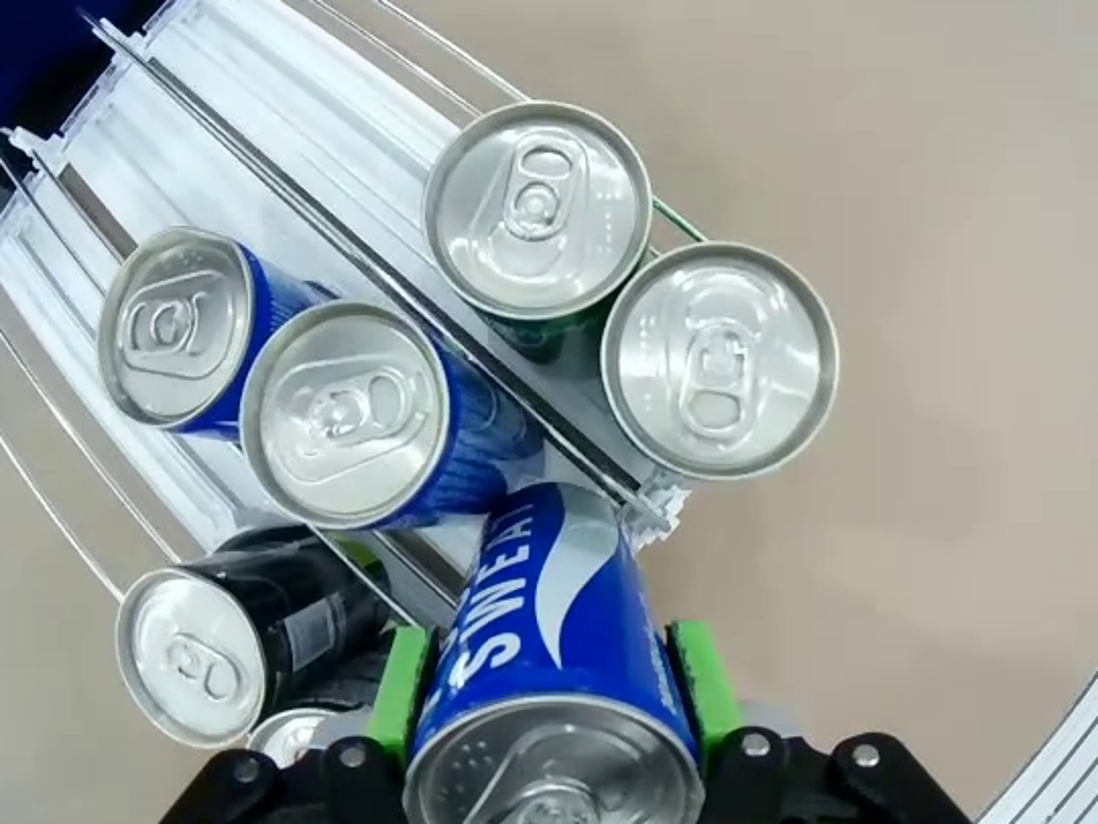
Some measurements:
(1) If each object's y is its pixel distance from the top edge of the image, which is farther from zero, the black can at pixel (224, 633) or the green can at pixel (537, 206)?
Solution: The black can
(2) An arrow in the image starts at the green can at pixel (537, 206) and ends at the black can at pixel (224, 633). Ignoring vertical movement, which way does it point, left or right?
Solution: Left
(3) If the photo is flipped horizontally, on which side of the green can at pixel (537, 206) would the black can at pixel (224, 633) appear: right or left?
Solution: Right
